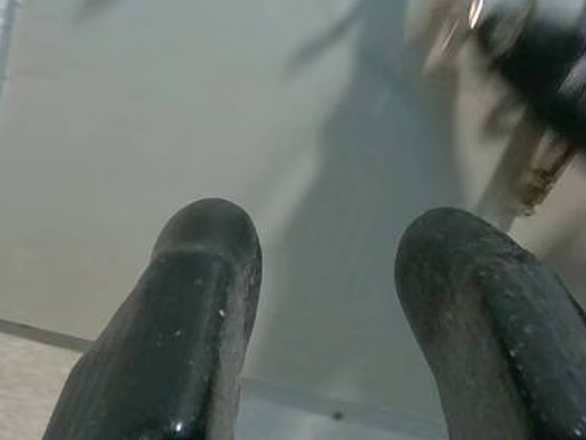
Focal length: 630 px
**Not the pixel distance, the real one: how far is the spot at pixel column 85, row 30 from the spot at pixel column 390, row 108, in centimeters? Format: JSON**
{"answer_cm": 9.5}

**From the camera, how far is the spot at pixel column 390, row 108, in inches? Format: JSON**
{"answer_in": 7.8}

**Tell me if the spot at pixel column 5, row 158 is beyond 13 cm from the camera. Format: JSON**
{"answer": true}

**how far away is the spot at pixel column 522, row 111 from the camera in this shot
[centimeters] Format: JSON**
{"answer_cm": 20.3}

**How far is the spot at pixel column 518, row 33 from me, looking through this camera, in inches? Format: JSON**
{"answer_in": 7.3}

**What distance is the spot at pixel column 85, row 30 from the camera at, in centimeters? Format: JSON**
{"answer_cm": 17.9}

